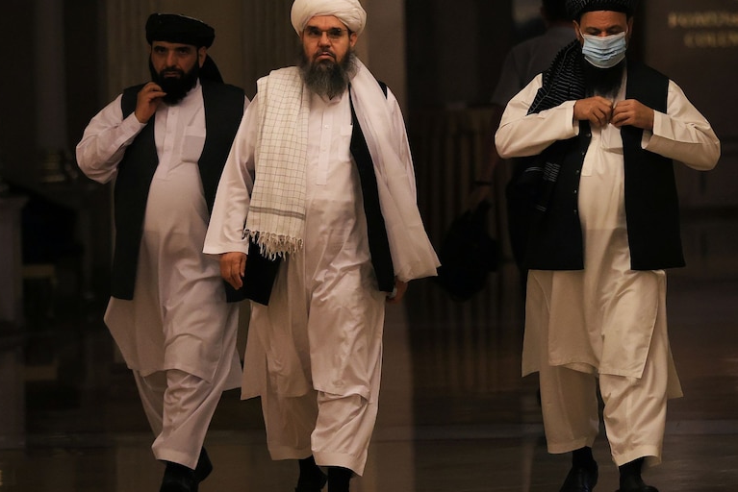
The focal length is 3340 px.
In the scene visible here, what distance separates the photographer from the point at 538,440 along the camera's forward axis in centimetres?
1458

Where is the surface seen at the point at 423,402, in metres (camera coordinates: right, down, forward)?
(0.27, 0.78, 16.61)

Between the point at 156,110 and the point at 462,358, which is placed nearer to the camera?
the point at 156,110

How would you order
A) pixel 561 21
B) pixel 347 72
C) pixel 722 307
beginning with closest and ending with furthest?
1. pixel 347 72
2. pixel 561 21
3. pixel 722 307

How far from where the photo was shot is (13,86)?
21.3 metres

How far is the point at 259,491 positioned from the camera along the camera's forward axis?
12.7m

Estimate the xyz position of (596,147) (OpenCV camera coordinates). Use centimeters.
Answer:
(79, -34, 1167)

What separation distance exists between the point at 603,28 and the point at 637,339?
1.10m

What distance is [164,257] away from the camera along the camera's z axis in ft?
41.0

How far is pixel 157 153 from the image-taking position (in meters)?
12.5

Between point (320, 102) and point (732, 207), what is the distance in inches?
294

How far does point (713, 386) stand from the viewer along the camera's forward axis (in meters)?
16.7

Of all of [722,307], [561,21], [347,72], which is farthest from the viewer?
[722,307]

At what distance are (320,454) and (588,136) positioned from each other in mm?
1543

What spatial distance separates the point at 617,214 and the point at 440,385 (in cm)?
595

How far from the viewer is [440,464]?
13595mm

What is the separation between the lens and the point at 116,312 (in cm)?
1284

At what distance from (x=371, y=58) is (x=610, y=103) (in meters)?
8.40

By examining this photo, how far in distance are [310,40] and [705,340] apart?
7362 millimetres

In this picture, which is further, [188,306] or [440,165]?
[440,165]

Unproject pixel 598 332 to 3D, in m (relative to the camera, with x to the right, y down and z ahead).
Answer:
(0.80, 0.30, 11.63)

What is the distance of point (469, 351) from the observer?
63.0ft

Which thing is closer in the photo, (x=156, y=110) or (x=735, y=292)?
(x=156, y=110)
